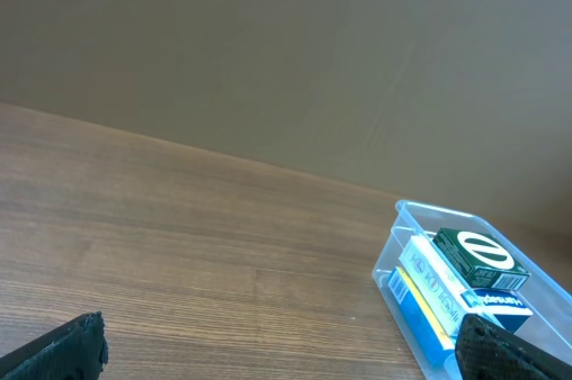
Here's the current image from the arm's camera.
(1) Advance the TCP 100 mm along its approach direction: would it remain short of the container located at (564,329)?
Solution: Yes
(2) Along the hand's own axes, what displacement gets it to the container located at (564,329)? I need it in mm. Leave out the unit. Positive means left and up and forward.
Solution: (-252, -172, 171)
